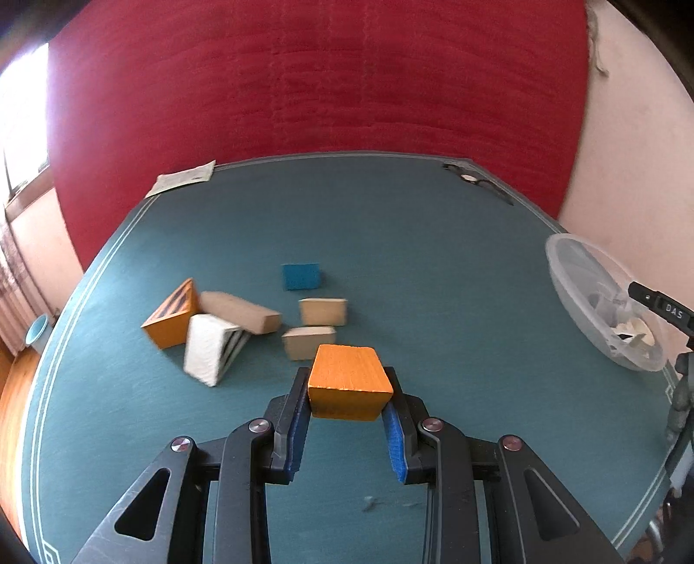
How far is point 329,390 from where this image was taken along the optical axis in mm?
89

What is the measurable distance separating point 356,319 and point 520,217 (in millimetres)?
356

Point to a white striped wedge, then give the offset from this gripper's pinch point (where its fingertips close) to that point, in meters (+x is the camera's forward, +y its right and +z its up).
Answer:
[213, 349], offset (0.021, -0.084, 0.007)

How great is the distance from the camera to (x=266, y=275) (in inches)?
9.07

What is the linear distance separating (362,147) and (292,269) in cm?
48.1

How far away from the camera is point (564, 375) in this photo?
0.16m

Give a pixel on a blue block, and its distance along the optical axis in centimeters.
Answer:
(301, 276), 20.9 centimeters

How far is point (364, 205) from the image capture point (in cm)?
33.3

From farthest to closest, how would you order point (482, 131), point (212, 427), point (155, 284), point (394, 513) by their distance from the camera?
point (482, 131) > point (155, 284) > point (212, 427) > point (394, 513)

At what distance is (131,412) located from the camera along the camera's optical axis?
0.425 ft

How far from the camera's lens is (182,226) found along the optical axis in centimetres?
29.7

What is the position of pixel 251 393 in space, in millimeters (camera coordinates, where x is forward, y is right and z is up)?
(153, -60, -55)

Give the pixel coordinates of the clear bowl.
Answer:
(577, 277)

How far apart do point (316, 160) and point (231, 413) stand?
0.48 metres

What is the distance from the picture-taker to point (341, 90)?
43.9cm

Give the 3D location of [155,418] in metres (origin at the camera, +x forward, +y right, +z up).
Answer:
(0.130, -0.126, -0.074)

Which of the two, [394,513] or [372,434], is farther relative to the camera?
[372,434]

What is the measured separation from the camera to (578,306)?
0.573ft

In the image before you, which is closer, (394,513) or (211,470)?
(211,470)

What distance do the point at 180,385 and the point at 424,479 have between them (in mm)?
161

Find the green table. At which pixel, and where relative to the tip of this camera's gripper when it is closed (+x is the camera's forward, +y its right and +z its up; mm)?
[433, 269], offset (113, 82, 69)

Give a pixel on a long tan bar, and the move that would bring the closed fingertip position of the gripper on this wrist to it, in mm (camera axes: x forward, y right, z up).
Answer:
[241,312], offset (35, -69, 31)

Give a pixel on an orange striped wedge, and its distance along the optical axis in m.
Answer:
[171,319], 0.154 m
